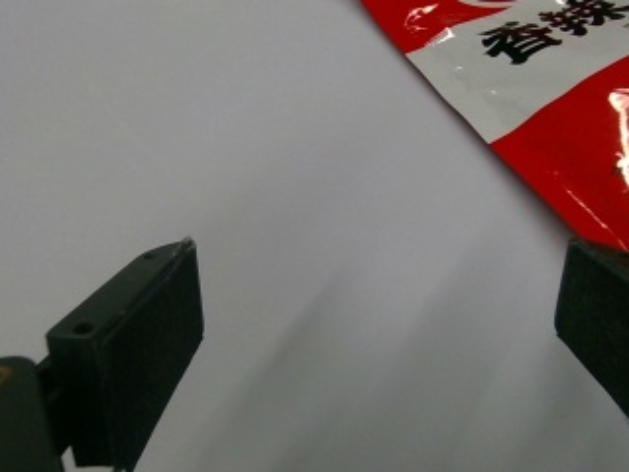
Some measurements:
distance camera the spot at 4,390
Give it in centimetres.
~5.9 cm
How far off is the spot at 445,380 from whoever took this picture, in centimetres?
~11.8 cm
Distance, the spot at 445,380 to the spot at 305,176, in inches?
~3.4 in
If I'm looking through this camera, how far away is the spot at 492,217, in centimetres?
~13.8 cm
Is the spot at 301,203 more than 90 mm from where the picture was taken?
yes
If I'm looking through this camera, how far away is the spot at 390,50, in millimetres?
~186 mm
